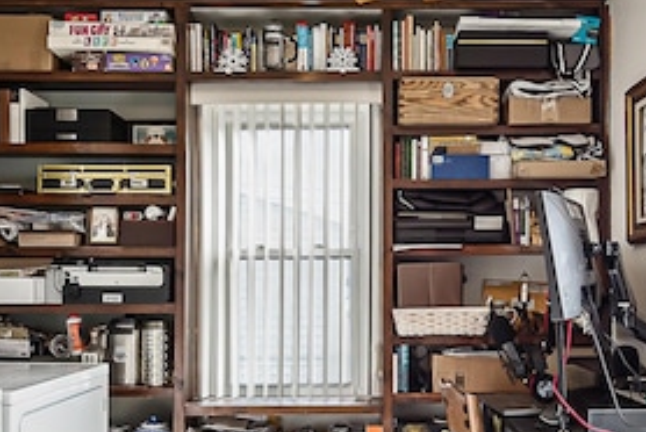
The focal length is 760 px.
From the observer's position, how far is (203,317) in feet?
11.7

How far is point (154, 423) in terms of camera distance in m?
3.42

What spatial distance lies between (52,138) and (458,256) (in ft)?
6.31

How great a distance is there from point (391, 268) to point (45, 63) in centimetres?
178

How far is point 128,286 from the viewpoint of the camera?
345 centimetres

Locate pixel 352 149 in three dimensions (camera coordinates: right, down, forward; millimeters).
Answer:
(148, -302, 3615)

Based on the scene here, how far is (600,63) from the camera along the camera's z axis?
3.35m

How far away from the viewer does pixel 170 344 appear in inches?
137

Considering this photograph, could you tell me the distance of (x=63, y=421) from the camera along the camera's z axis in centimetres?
262

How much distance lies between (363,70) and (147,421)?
6.25 ft

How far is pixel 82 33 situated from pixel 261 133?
87 centimetres

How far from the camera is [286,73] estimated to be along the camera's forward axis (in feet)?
11.5

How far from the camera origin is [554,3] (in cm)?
340

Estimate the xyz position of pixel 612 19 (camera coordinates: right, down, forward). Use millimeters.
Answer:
(1275, -852, 3318)

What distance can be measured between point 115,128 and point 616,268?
230 cm

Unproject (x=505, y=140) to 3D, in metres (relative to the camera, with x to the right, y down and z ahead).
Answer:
(0.83, -0.33, 3.39)

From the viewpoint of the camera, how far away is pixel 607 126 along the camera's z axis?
331 centimetres

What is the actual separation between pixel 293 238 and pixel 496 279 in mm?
980
